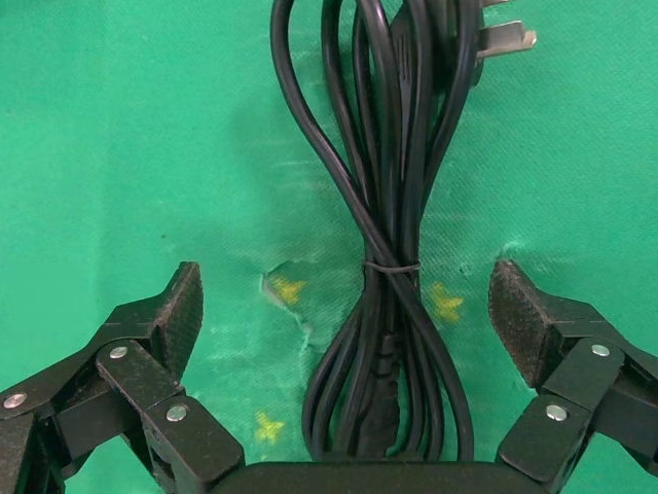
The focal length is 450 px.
**Question:** Who is nearer to the camera, the spot at pixel (x=88, y=223) or the spot at pixel (x=584, y=270)?
**Answer:** The spot at pixel (x=584, y=270).

**Question:** Who is nearer to the camera, the spot at pixel (x=292, y=363) or the spot at pixel (x=648, y=161)?
**Answer:** The spot at pixel (x=648, y=161).

**Question:** Who is nearer to the camera, the spot at pixel (x=563, y=84) or the spot at pixel (x=268, y=337)?
**Answer:** The spot at pixel (x=563, y=84).

**Question:** What's the z-distance of the spot at pixel (x=249, y=345) from the camera in cm?
**Answer:** 20.6 cm.

